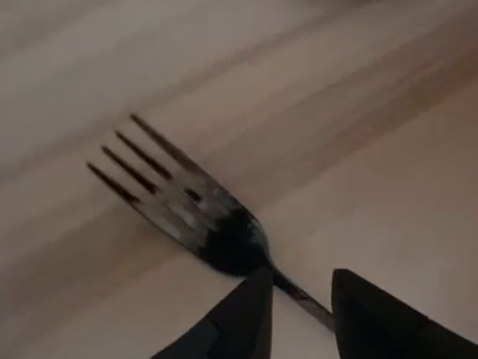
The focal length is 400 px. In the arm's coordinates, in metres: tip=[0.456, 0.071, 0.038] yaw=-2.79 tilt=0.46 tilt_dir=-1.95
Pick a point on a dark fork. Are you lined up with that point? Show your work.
Dark fork: at (187, 205)
Going straight down, the gripper lands at: (263, 269)
Gap right in the image ~ -0.027 m
Gap up in the image ~ 0.024 m
Image right, in the arm's axes = (cos(yaw), sin(yaw)) = (cos(-2.79), sin(-2.79)) = (-0.939, -0.344)
Image up, in the arm's axes = (-sin(yaw), cos(yaw)) = (0.344, -0.939)
Move = gap right * image right + gap up * image up = -0.027 * (-0.939, -0.344) + 0.024 * (0.344, -0.939) = (0.034, -0.013) m
Target = tip + move = (0.456, 0.071) + (0.034, -0.013) = (0.490, 0.058) m
Length of the move = sqrt(0.034**2 + (-0.013)**2) = 0.036 m
Lined up (within 0.02 m)? 0.036 >= 0.02, so no
